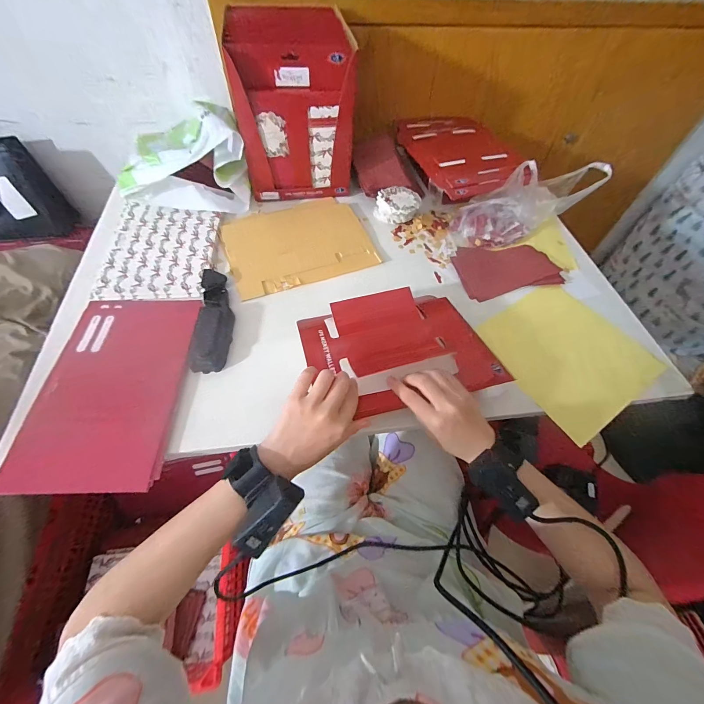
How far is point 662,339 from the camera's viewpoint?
117.4 cm

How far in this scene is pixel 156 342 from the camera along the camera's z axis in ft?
1.65

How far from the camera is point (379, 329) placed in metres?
0.45

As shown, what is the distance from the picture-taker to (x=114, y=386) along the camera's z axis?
45.0cm

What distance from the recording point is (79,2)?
0.57 m

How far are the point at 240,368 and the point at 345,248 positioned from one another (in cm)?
29.1

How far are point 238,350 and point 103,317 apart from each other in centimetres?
22.0

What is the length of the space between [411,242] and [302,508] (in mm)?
509

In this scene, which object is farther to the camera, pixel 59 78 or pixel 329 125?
pixel 59 78

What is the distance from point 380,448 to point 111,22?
950mm

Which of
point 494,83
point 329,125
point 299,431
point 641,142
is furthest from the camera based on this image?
point 641,142

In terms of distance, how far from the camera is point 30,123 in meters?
0.70

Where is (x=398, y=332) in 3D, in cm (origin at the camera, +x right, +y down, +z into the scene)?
(6.5, -2.8, 44.5)

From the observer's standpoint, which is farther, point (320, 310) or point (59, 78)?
point (59, 78)

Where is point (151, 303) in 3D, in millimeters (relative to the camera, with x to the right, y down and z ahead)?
(-333, -80, 519)

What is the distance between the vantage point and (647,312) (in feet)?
3.82

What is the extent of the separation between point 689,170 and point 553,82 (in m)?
0.63

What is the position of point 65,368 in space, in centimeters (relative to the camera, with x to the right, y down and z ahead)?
(-39.9, 2.4, 43.3)

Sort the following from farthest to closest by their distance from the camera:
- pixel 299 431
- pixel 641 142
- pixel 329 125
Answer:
1. pixel 641 142
2. pixel 329 125
3. pixel 299 431

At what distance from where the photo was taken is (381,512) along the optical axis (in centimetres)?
51.0

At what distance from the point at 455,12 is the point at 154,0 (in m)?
0.58

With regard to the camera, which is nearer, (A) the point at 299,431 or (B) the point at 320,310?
(A) the point at 299,431

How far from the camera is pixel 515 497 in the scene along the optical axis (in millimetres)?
313
